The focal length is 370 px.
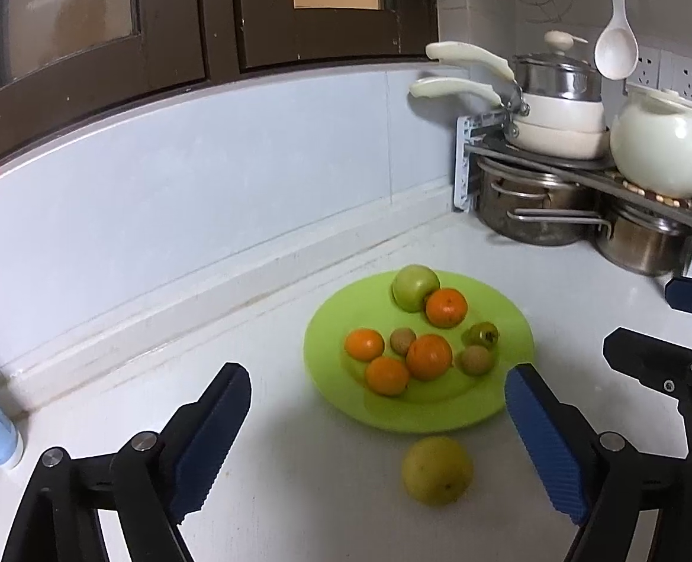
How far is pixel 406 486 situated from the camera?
212 millimetres

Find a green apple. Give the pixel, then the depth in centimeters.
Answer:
(415, 286), 37.2 centimeters

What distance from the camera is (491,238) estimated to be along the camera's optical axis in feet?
1.721

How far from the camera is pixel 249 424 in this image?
29.8 cm

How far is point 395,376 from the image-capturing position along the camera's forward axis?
29.3cm

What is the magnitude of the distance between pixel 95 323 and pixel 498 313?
1.468 feet

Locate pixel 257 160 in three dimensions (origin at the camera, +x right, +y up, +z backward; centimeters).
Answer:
(-10.2, 13.5, -38.8)

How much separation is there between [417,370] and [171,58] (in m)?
0.425

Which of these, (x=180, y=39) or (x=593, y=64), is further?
(x=593, y=64)

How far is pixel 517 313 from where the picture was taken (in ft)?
1.147

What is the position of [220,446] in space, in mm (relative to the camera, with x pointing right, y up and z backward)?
(-35, -45, -87)

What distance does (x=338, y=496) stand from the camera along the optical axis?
9.33 inches

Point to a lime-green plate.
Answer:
(501, 400)

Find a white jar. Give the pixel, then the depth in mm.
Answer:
(660, 152), 283 mm

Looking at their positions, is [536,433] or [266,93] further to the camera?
[266,93]

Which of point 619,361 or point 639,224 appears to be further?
point 639,224

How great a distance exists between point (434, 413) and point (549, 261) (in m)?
0.311

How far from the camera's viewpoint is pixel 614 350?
0.117 m

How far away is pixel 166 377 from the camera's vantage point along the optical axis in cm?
34.9

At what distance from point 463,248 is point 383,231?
0.397 ft

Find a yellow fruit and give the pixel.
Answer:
(437, 470)
